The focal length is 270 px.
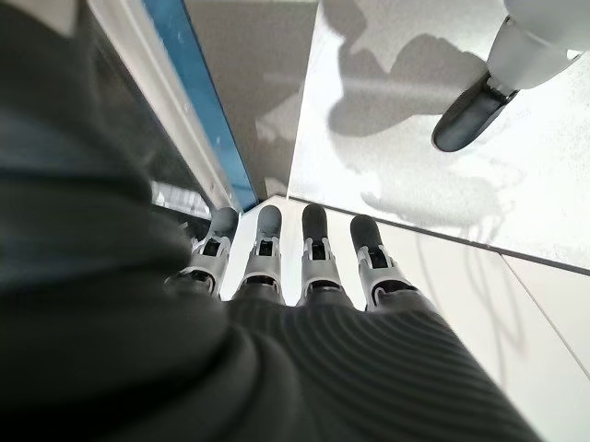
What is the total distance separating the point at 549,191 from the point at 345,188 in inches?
13.23

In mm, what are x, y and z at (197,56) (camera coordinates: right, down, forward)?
(-73, -165, 270)

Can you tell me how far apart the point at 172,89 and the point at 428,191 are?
18.72 inches

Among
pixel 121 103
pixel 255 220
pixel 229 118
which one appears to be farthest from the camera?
pixel 229 118

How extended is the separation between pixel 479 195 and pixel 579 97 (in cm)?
19.0

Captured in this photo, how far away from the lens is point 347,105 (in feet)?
1.70

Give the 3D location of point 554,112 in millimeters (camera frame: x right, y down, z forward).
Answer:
(430, -168, 401)

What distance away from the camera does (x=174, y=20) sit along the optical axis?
23.9 cm

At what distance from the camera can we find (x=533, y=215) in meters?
0.46

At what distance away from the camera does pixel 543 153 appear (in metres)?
0.42

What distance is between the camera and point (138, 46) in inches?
9.20

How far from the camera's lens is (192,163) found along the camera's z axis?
0.33 m

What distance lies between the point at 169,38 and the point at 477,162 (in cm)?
50.4

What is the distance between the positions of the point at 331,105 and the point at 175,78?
34.8 centimetres

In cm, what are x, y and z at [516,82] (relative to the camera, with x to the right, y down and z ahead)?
(30.7, -17.7, 33.5)

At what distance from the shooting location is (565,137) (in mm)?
406

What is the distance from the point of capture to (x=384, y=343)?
0.201 feet

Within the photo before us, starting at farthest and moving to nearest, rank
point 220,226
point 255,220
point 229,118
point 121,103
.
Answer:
1. point 229,118
2. point 255,220
3. point 121,103
4. point 220,226

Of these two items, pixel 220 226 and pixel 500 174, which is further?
pixel 500 174

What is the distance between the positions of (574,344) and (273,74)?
0.61m

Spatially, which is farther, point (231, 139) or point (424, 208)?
point (424, 208)

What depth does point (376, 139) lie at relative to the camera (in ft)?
1.71

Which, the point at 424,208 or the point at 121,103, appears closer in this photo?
the point at 121,103
